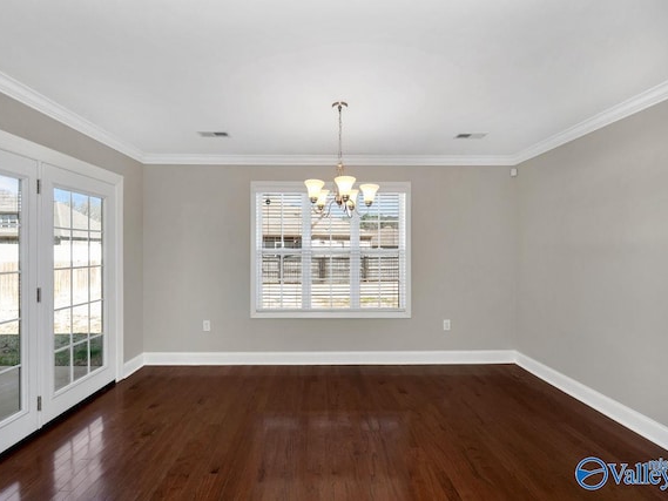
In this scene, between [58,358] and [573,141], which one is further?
[573,141]

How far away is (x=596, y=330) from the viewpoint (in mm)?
3057

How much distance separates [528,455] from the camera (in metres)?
2.34

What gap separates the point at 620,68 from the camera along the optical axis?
87.1 inches

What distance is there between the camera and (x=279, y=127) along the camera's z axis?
3.10 meters

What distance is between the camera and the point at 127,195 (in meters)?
3.63

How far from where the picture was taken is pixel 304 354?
406 centimetres

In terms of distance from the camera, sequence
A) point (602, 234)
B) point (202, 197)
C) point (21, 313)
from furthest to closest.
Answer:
point (202, 197) > point (602, 234) > point (21, 313)

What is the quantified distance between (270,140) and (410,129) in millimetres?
1408

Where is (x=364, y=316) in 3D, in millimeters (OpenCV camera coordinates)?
(366, 802, 4095)

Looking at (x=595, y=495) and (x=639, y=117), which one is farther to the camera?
(x=639, y=117)

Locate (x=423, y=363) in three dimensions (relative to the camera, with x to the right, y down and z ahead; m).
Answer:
(1.08, 1.37, 4.12)

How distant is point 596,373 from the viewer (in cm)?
304

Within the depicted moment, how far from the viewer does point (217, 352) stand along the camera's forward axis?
4.00 m

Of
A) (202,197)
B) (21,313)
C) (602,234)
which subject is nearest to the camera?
(21,313)

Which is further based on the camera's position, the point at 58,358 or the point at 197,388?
the point at 197,388

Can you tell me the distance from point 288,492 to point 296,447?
0.44m

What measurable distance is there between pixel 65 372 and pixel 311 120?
3.05m

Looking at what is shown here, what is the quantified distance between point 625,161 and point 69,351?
4.93 m

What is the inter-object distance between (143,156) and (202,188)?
30.4 inches

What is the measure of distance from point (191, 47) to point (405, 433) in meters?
2.98

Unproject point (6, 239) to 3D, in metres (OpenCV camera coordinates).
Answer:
(-2.29, -0.07, 2.25)

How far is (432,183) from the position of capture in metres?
4.17
